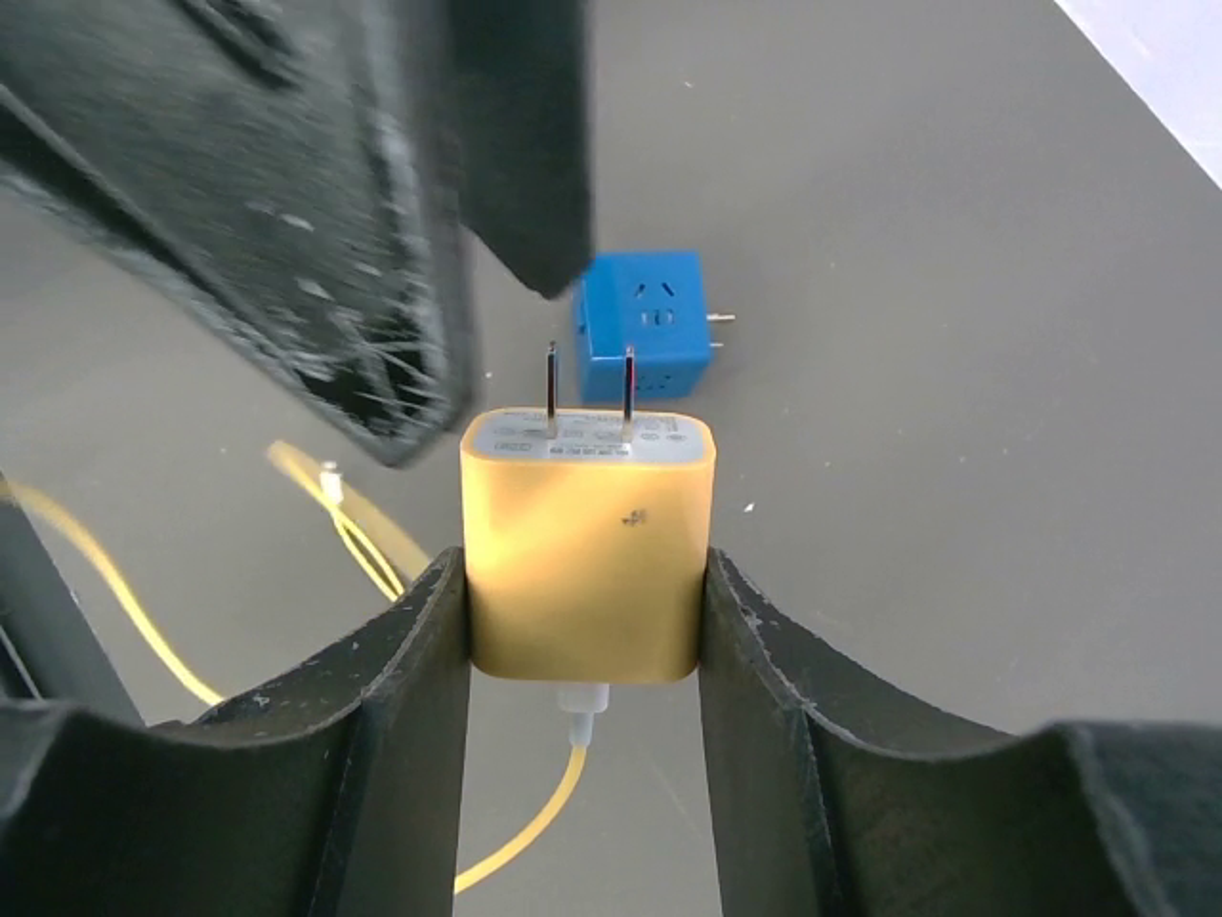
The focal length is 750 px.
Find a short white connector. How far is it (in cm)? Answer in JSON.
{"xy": [583, 698], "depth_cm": 14.2}
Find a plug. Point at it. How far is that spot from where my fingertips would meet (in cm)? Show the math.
Where the fingertips would meet: pixel (592, 566), depth: about 14.9 cm
Plug: pixel (587, 505), depth: about 11.9 cm
Ahead = object depth - fingertip depth = 11.9 - 14.9 = -3.0 cm
Right of the fingertips: about 0.0 cm
Down from the fingertips: about -1.4 cm
Straight-line distance = sqrt(ahead^2 + right^2 + down^2) = sqrt((-3.0)^2 + 0.0^2 + (-1.4)^2) = 3.3 cm
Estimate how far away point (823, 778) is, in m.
0.063
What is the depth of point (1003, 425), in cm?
43.1
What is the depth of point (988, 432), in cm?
42.8
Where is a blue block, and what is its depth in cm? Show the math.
Pixel: (638, 297)
Opposite edges: (636, 253), (647, 398)
Apparent size = sqrt((647 - 636)^2 + (398 - 253)^2) = 145 px
Actual size: about 7.3 cm
Depth = focal length * actual size / apparent size = 750 * 7.3 / 145 = 37.8 cm
